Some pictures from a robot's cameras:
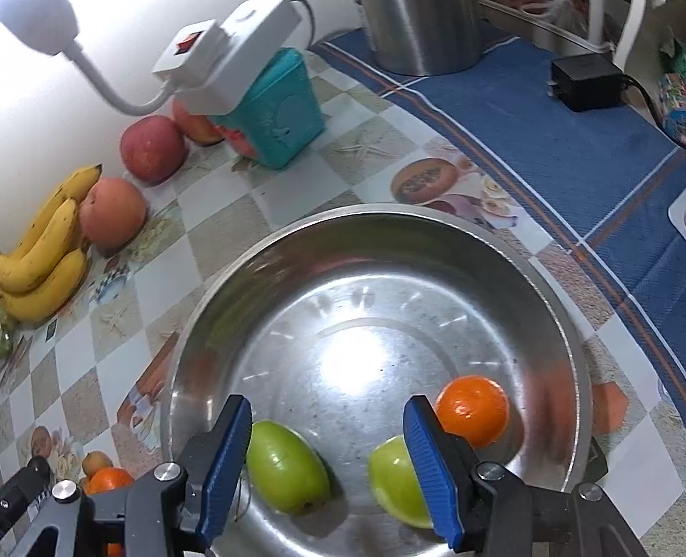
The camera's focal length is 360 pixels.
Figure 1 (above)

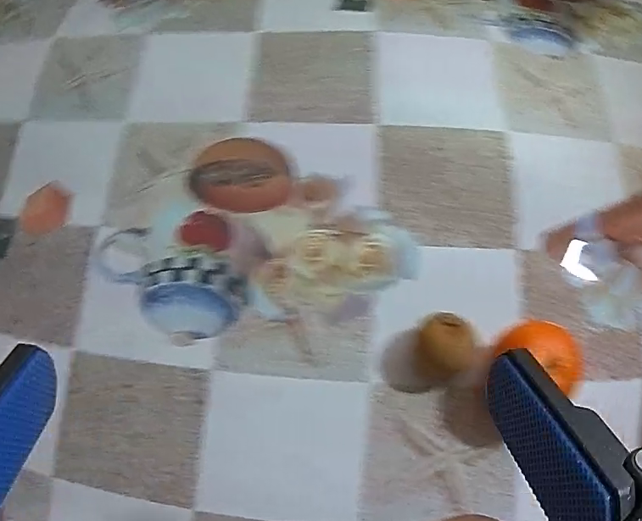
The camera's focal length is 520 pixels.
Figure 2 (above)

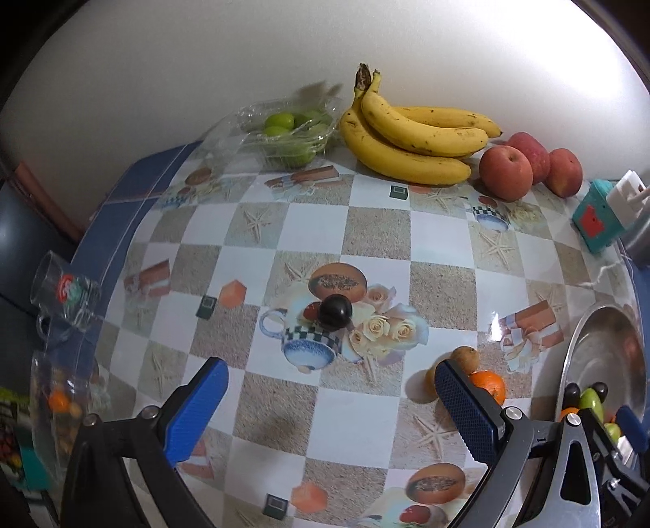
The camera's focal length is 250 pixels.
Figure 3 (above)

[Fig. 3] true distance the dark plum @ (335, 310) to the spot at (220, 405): 0.13 metres.
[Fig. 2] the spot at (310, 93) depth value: 0.26 metres.
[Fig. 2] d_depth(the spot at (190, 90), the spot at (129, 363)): 0.04 metres.
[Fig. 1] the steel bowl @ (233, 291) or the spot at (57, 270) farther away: The spot at (57, 270).
